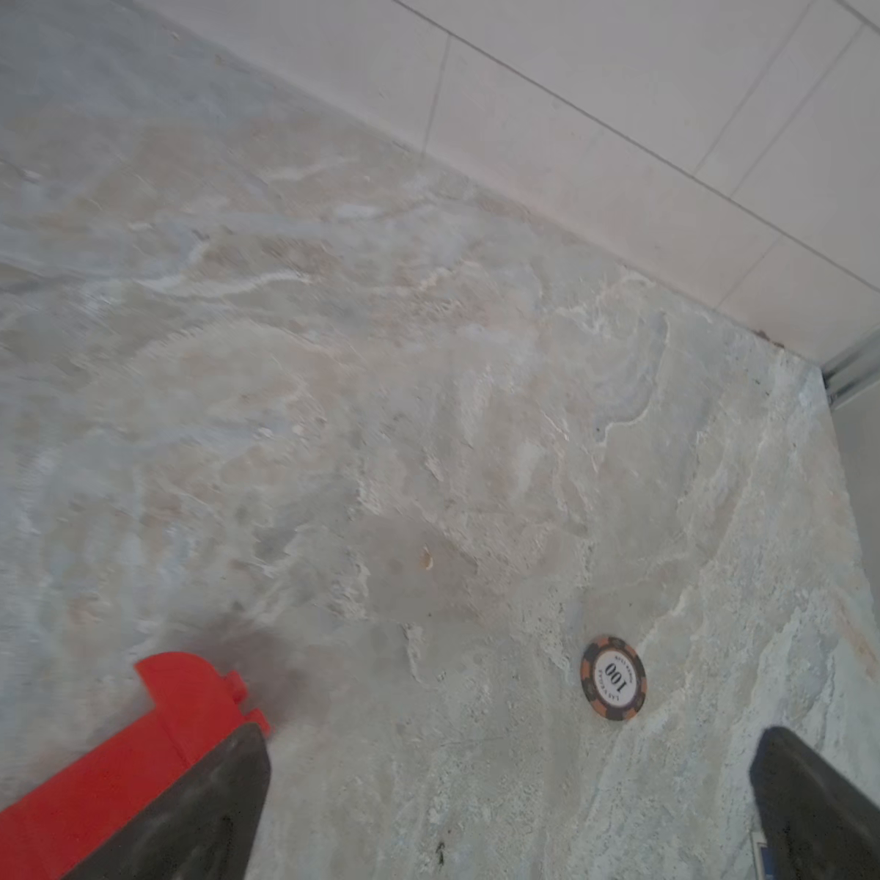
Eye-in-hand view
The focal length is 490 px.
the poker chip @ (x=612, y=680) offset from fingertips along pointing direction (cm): 13.1
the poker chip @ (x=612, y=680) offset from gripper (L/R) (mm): 54 to the right
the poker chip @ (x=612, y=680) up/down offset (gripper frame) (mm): 131 down
